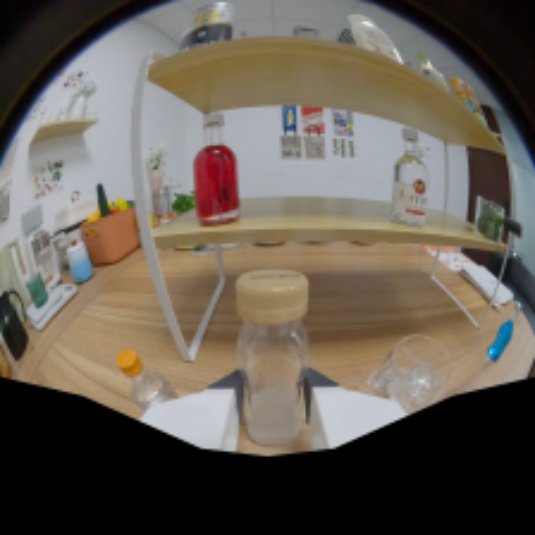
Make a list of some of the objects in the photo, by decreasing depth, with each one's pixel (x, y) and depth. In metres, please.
1. orange storage basket: [108, 240]; 0.481 m
2. red liquid bottle: [216, 165]; 0.146 m
3. clear glass liquor bottle: [411, 180]; 0.140 m
4. clear glass cup: [419, 369]; 0.140 m
5. small bottle with orange cap: [146, 388]; 0.116 m

